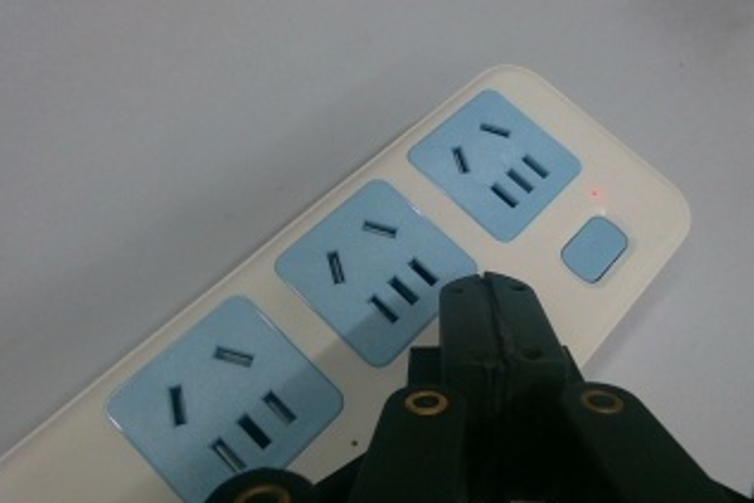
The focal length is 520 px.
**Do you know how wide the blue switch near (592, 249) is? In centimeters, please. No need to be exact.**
roughly 1 cm

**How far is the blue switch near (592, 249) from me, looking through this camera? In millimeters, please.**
roughly 126 mm

